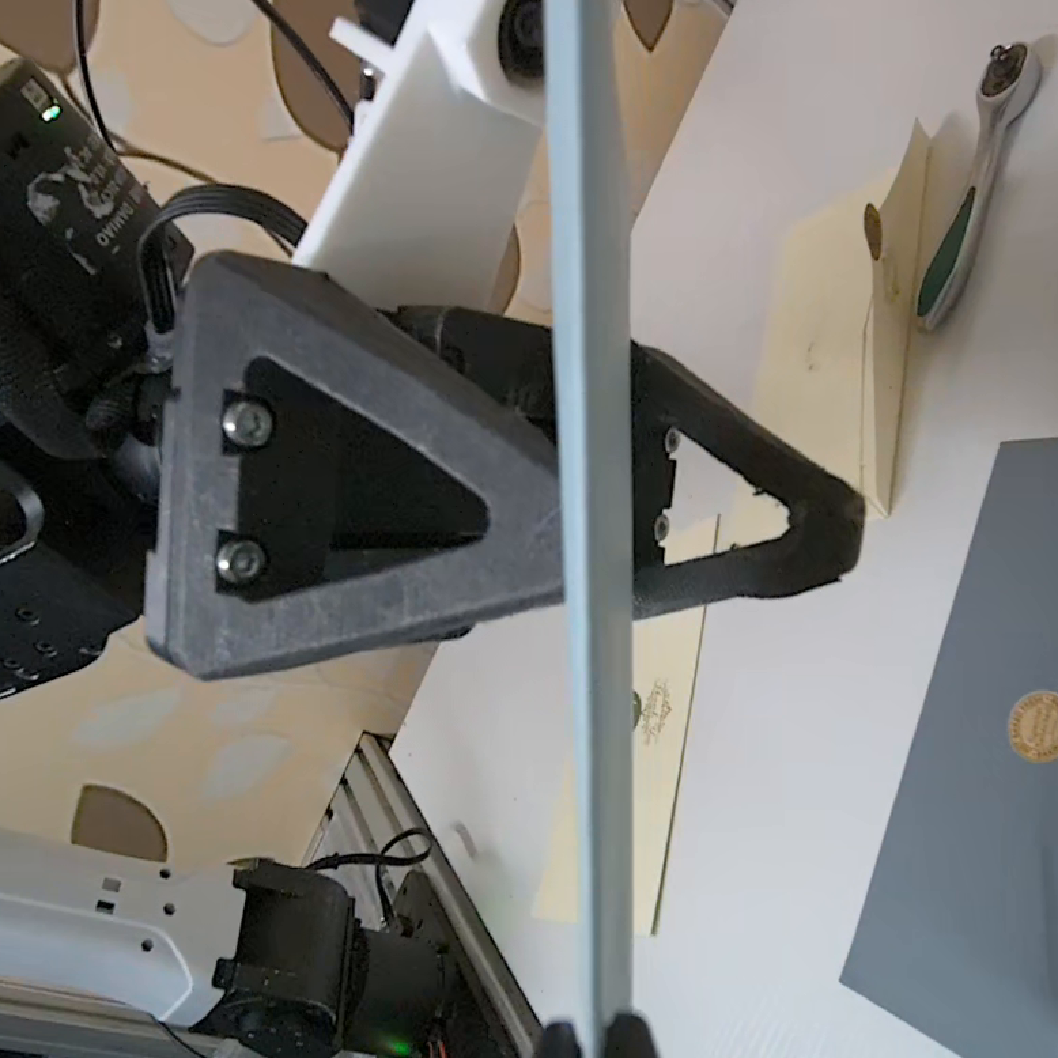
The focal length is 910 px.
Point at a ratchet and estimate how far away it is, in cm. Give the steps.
Pixel: (1013, 72)
Edges: (921, 327), (1024, 44)
Apparent size = sqrt((1024 - 921)^2 + (327 - 44)^2) = 301 px
True size: about 14.6 cm
Depth = focal length * true size / apparent size = 910 * 14.6 / 301 = 44.1 cm
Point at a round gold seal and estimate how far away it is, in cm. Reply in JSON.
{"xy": [1041, 724], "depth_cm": 33.2}
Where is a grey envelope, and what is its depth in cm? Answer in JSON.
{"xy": [1041, 842], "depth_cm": 31.5}
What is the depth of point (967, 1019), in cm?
31.4
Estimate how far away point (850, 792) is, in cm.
38.9
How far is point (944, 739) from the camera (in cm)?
36.1
